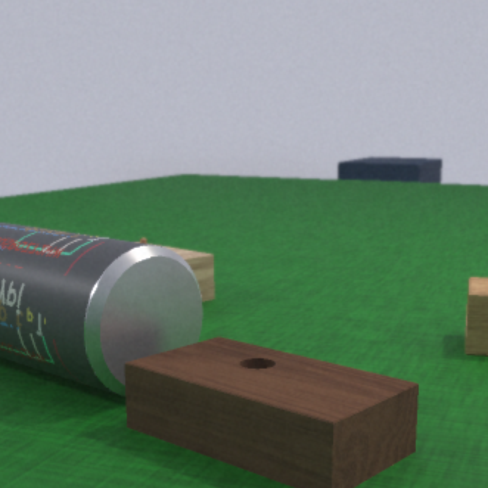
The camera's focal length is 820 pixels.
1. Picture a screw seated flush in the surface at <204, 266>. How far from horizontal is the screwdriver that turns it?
0°
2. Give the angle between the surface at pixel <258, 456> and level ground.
90°
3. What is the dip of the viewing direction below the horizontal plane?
8°
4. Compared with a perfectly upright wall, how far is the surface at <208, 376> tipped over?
90°
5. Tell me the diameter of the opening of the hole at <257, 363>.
1.4 cm
